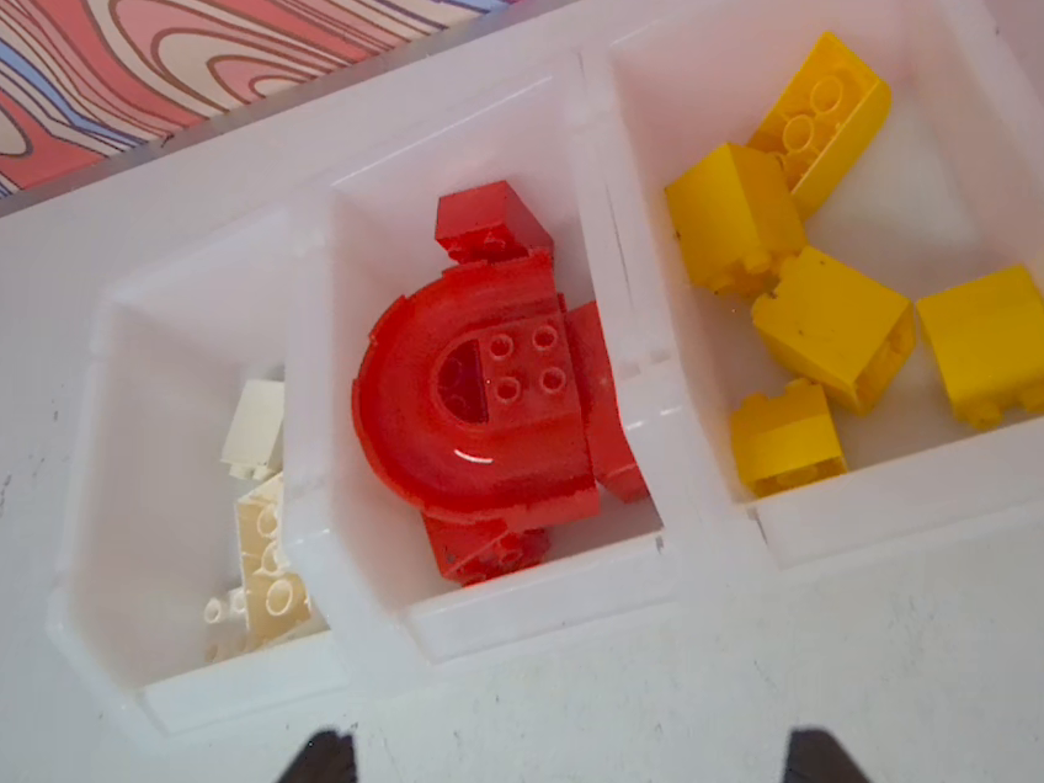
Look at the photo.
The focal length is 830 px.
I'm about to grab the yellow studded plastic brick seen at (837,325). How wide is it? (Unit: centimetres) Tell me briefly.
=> Just about 4.6 cm.
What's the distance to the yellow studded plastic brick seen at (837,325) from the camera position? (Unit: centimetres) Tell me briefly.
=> Depth: 26.4 cm.
